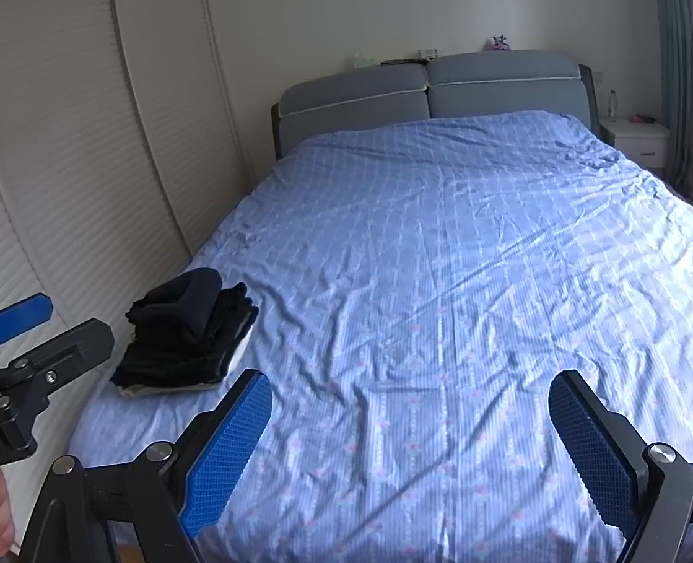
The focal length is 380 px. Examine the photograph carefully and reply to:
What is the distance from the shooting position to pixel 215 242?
1.380 meters

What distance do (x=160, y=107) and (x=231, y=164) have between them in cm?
79.8

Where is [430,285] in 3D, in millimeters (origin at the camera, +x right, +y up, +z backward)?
(190, -9, -853)

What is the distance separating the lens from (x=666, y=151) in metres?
1.636

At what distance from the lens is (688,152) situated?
1.498 metres

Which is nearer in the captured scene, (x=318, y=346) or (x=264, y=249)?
(x=318, y=346)

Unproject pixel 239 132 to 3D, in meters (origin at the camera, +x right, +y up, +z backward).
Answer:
(-0.805, 1.051, -2.548)

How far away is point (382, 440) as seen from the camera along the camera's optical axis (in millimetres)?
579

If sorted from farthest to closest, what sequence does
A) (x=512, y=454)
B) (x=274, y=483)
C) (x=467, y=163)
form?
(x=467, y=163) > (x=274, y=483) > (x=512, y=454)

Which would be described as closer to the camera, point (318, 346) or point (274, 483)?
point (274, 483)

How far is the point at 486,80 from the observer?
1774 mm

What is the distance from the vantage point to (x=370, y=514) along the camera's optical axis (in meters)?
0.491

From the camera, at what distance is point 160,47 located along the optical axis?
170.4 cm

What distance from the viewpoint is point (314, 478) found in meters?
0.558

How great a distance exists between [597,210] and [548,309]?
0.487 meters

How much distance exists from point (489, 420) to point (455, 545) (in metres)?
0.209

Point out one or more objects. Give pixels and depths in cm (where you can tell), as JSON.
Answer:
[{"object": "pale slatted wardrobe doors", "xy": [64, 135]}, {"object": "grey padded headboard", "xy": [436, 91], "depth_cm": 188.0}]

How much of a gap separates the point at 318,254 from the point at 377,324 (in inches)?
14.30
